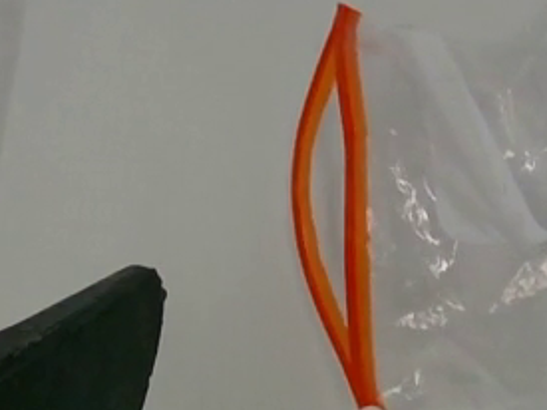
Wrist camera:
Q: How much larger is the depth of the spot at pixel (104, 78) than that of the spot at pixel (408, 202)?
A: 116 millimetres.
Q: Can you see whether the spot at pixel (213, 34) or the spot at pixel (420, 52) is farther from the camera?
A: The spot at pixel (213, 34).
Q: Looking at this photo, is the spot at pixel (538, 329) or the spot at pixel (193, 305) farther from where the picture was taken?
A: The spot at pixel (193, 305).
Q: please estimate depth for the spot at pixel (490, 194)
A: 464 millimetres.
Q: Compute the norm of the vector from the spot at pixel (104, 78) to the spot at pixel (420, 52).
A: 242 millimetres.
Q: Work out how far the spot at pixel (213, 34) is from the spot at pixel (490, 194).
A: 243 millimetres.
